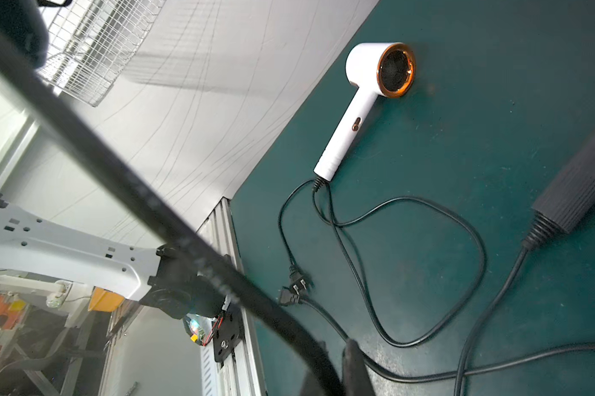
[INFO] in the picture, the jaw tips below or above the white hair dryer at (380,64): below
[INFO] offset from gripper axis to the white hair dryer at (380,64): 71 mm right, 58 mm up
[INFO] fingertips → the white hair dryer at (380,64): 433 mm
